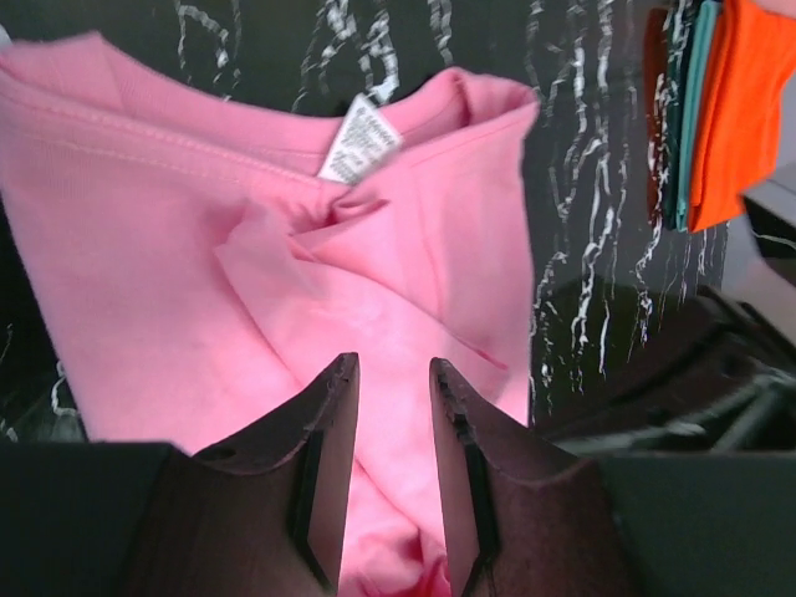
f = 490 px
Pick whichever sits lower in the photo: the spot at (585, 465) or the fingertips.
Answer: the spot at (585, 465)
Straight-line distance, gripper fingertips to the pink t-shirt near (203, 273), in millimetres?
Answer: ~70 mm
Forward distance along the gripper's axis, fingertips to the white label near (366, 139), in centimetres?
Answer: ~9.5 cm
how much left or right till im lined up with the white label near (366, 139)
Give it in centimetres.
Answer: 1.2 cm to the left
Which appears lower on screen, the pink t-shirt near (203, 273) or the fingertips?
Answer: the fingertips
